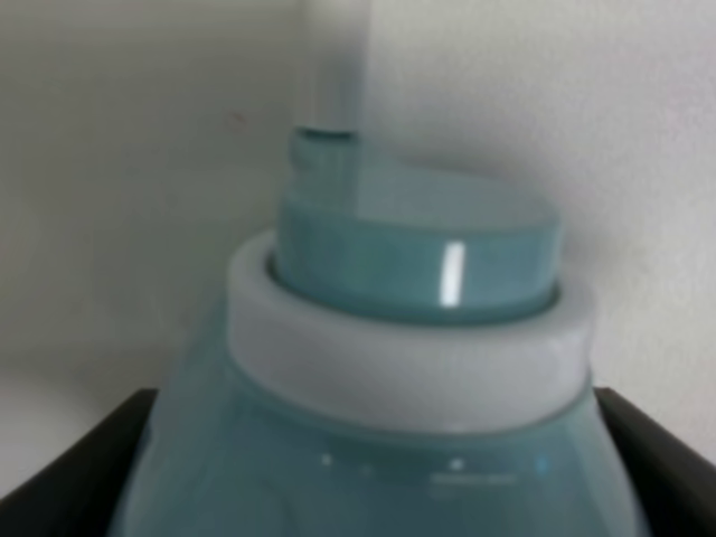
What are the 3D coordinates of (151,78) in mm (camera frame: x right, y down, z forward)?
(-36, -34, 120)

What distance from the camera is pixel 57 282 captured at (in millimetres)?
132

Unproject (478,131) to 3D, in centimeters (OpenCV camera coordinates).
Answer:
(2.2, -2.6, 12.4)

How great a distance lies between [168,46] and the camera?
11.8 centimetres

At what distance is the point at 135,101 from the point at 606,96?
0.276 feet

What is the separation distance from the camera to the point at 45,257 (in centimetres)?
13.1

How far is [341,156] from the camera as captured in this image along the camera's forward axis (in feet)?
0.41

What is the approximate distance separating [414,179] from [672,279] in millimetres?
54

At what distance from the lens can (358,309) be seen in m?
0.14

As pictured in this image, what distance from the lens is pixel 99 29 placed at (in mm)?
118

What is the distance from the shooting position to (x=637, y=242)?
13.0 cm

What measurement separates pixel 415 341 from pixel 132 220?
6.0 cm

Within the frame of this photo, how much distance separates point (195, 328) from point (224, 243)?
1.9 cm

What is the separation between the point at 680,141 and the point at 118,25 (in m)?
0.10

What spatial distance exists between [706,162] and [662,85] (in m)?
0.02

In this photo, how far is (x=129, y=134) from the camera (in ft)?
0.41

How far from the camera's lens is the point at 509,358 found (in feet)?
0.45

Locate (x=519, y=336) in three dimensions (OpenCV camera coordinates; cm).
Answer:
(3.3, 1.3, 13.7)
